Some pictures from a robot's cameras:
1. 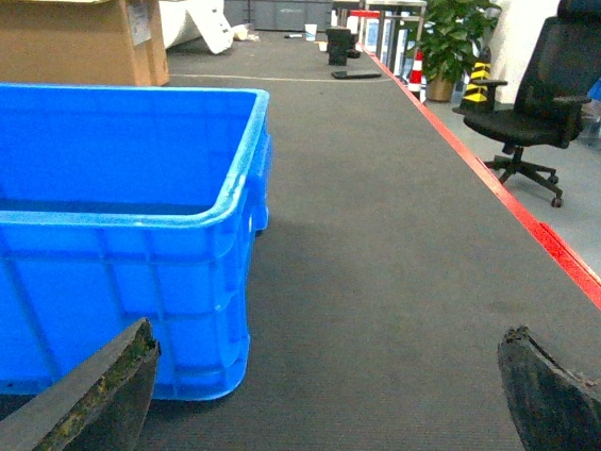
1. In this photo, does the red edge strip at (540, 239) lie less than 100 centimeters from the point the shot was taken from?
yes
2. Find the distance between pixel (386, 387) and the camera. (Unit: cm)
Estimated at 34.8 centimeters.
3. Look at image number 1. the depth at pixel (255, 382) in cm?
34.6 centimeters or so.
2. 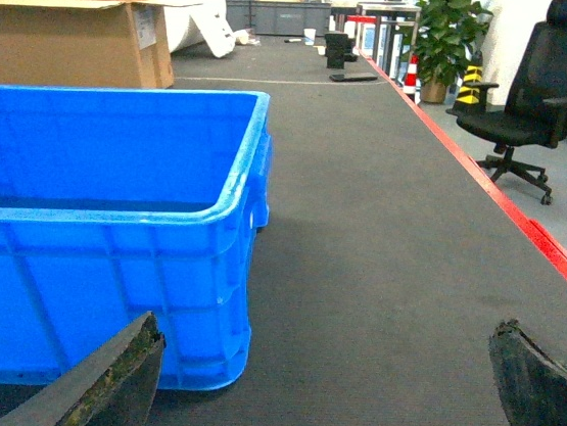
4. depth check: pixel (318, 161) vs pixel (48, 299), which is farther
Pixel (318, 161) is farther.
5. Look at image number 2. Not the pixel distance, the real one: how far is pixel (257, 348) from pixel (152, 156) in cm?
I get 31.5 centimeters.
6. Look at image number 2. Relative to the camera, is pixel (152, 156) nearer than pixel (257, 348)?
no
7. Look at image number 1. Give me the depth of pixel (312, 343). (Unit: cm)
Somewhere near 38.8 centimeters.
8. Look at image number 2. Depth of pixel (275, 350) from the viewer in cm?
It's roughly 36.6 centimeters from the lens.
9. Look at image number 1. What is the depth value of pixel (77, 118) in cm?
It's roughly 52.4 centimeters from the lens.
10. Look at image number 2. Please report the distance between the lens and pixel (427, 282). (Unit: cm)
Maybe 45.8 centimeters.
